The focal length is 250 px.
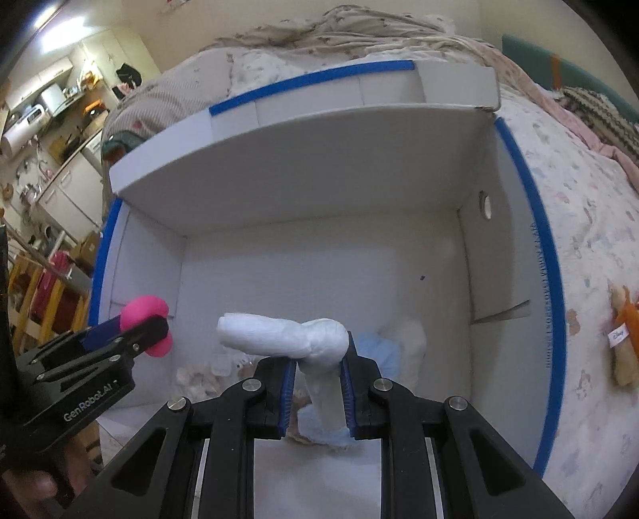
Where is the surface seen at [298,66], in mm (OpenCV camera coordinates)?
(-82, -886, 750)

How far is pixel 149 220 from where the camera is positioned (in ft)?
0.75

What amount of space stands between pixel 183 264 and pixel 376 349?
0.836 ft

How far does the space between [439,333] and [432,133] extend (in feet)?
0.50

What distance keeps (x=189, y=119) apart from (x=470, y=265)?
414 mm

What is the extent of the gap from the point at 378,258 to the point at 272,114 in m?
0.28

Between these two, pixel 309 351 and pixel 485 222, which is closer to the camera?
pixel 309 351

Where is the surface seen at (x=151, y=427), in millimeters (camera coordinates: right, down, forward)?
(-50, 45, 50)

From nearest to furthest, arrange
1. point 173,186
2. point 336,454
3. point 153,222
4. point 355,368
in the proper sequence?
point 355,368 → point 336,454 → point 173,186 → point 153,222

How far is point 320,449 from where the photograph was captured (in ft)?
0.55

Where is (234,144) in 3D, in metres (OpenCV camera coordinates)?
(-0.057, -0.090, 0.143)

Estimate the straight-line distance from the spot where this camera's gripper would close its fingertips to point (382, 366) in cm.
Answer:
5.1

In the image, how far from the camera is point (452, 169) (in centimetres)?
15.2

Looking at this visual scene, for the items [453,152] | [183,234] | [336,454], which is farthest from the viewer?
[183,234]

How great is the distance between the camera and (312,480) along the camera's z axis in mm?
154

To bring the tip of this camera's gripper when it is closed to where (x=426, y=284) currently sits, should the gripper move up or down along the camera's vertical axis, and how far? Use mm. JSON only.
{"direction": "up", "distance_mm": 30}

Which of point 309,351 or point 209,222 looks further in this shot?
point 209,222

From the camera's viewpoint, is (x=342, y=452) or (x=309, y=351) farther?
(x=342, y=452)

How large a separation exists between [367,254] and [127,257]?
0.24 metres

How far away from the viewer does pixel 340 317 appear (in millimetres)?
210

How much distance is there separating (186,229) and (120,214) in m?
0.09

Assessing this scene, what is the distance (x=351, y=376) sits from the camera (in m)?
0.08

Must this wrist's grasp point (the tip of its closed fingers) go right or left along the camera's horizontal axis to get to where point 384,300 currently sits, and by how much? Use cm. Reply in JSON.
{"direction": "right", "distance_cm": 5.6}

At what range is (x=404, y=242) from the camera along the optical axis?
211 millimetres

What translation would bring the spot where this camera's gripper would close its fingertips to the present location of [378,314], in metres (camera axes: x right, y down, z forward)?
(0.050, -0.005, 0.072)

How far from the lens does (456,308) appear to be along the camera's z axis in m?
0.18

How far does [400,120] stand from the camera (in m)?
0.12
